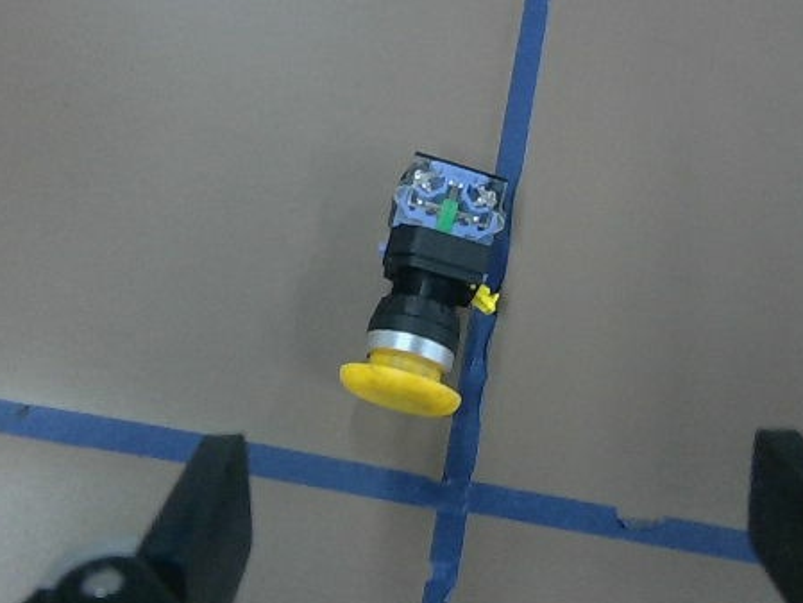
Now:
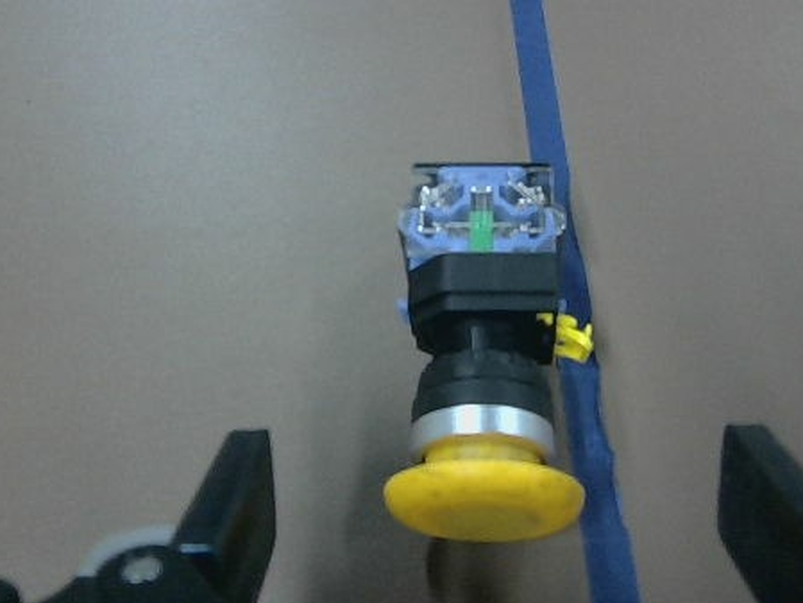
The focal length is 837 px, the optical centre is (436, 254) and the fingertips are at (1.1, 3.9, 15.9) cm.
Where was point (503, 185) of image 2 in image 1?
[471, 185]
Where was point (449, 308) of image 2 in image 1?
[411, 264]
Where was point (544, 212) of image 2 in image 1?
[492, 214]
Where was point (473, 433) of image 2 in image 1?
[404, 350]
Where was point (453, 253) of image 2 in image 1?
[424, 226]
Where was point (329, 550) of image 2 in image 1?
[293, 384]
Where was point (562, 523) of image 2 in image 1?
[442, 414]
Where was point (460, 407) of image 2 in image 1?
[402, 332]
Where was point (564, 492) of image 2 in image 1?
[449, 400]
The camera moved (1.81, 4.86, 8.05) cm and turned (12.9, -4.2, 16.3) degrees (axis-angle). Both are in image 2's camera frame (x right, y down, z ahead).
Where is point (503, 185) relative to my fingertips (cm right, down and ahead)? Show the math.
In image 1: (471, 185)
Lens distortion: small
Corrected for the turn = (471, 185) rotated by (-12.9, 4.2, -16.3) degrees = (538, 356)
Parallax in y = 356 - 185 = 171 px
Pixels from centre = 356 - 254 = 102 px
Depth = (focal length × move down - pixels from centre × move ahead) / parallax = (837 × 4.86 - 102 × 8.05) / 171 = (4067.82 - 821.1) / 171 = 3246.72 / 171 = 19.0 cm
Right of the camera = (x - centre x) × depth / focal length = (503 - 436) × 19.0 / 837 = 1.5 cm
Down from the camera = (y - centre y) × depth / focal length = (185 - 254) × 19.0 / 837 = -1.6 cm
From the fingertips = (right, down, depth) - fingertips = (1.5, -1.6, 19.0) - (1.1, 3.9, 15.9) = (0.4, -5.5, 3.1) cm
Between the fingers? no
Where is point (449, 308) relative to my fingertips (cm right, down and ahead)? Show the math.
In image 1: (411, 264)
Lens distortion: small
Corrected for the turn = (411, 264) rotated by (-12.9, 4.2, -16.3) degrees = (503, 452)
Parallax in y = 452 - 308 = 144 px
Pixels from centre = 452 - 254 = 198 px
Depth = (focal length × move down - pixels from centre × move ahead) / parallax = (837 × 4.86 - 198 × 8.05) / 144 = (4067.82 - 1593.9) / 144 = 2473.92 / 144 = 17.2 cm
Right of the camera = (x - centre x) × depth / focal length = (449 - 436) × 17.2 / 837 = 0.3 cm
Down from the camera = (y - centre y) × depth / focal length = (308 - 254) × 17.2 / 837 = 1.1 cm
From the fingertips = (right, down, depth) - fingertips = (0.3, 1.1, 17.2) - (1.1, 3.9, 15.9) = (-0.8, -2.8, 1.3) cm
Between the fingers? no
